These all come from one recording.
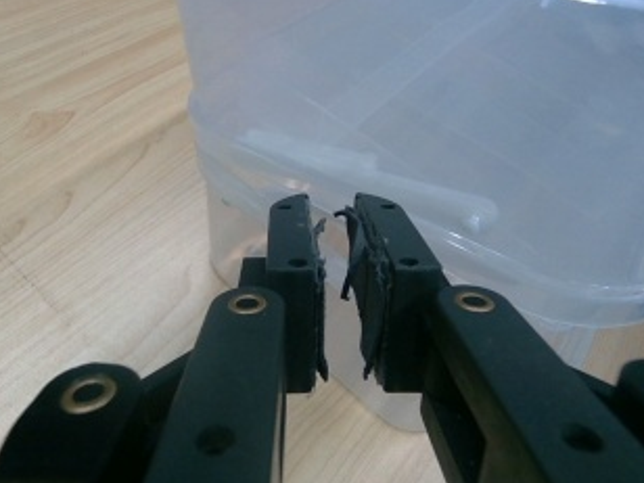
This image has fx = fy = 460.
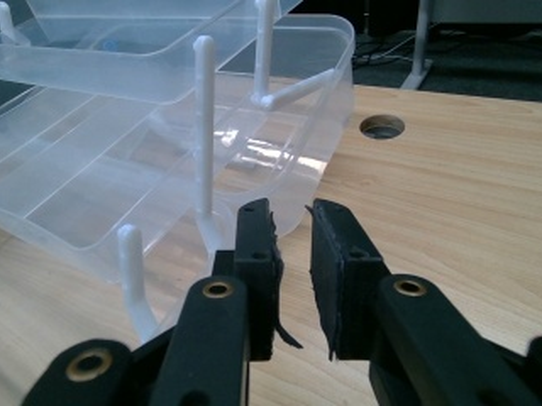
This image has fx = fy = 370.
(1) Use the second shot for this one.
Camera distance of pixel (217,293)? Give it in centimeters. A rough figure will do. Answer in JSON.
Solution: {"value_cm": 7}
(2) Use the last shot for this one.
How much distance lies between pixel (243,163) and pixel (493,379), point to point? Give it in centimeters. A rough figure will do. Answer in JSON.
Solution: {"value_cm": 37}
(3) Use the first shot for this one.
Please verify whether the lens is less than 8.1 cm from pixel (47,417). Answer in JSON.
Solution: {"value": true}
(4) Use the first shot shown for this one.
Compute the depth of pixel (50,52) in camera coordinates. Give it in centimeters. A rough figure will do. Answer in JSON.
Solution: {"value_cm": 36}
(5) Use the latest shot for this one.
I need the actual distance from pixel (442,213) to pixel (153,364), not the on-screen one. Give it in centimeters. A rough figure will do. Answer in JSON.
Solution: {"value_cm": 31}
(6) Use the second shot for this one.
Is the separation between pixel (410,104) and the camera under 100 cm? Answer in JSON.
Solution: {"value": true}
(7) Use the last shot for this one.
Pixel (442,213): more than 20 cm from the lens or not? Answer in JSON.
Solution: {"value": true}
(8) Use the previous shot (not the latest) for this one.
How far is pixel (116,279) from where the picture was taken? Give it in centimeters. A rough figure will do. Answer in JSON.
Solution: {"value_cm": 26}
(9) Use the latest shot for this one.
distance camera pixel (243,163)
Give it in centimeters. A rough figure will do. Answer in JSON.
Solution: {"value_cm": 41}
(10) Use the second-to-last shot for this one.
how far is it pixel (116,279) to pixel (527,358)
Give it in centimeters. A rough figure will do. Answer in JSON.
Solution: {"value_cm": 25}
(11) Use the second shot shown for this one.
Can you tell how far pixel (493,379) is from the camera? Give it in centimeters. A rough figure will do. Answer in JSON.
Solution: {"value_cm": 5}
